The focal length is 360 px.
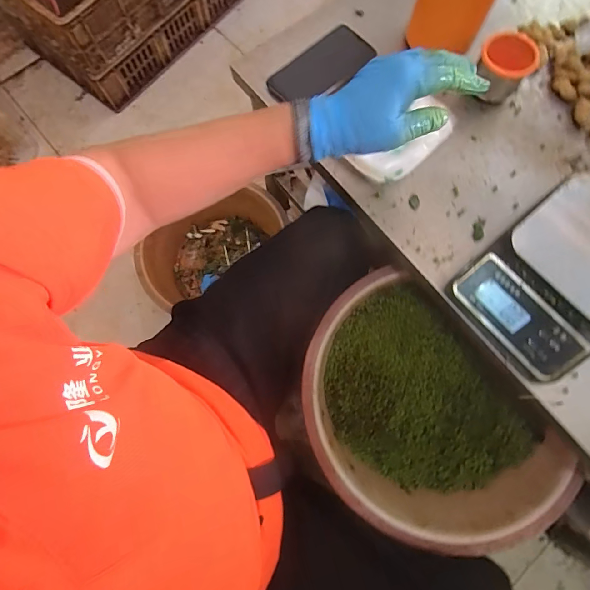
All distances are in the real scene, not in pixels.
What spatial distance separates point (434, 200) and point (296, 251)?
0.191 m

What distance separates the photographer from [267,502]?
384 millimetres

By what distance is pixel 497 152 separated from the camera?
0.489 meters

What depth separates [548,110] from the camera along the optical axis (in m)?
0.512

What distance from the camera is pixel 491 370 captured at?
504 millimetres

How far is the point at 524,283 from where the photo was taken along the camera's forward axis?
400 millimetres

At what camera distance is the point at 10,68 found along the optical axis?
45.38 inches

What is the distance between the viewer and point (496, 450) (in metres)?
0.524

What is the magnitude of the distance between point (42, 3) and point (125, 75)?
217 mm

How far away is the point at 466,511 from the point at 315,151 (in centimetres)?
49.8

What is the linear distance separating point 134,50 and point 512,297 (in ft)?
3.718

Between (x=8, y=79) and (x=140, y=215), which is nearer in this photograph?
(x=140, y=215)

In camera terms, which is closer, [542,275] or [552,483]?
[542,275]

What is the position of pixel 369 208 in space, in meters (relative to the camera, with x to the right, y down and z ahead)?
(0.096, -0.110, 0.466)

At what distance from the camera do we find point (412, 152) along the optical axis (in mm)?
465

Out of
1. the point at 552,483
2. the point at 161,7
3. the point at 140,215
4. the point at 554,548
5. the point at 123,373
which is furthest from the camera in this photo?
the point at 161,7

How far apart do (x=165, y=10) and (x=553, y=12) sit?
96.4cm

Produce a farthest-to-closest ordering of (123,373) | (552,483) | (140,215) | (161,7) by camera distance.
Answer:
(161,7) → (552,483) → (140,215) → (123,373)

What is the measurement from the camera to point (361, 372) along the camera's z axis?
1.781ft

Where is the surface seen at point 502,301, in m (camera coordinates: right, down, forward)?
(0.232, 0.007, 0.407)

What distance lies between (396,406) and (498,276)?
245 mm

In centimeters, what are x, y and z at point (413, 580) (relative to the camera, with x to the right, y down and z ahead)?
(12.3, 29.6, 37.8)

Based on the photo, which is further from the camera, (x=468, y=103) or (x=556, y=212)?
(x=468, y=103)
